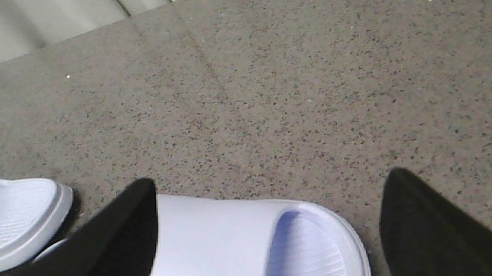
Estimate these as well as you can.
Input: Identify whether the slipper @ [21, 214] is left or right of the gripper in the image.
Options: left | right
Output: left
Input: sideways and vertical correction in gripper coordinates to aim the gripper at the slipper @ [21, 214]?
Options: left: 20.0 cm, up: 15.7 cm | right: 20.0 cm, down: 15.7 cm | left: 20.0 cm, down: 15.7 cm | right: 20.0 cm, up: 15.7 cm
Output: left: 20.0 cm, down: 15.7 cm
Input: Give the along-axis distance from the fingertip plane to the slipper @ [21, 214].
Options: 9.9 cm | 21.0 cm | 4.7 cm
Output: 21.0 cm
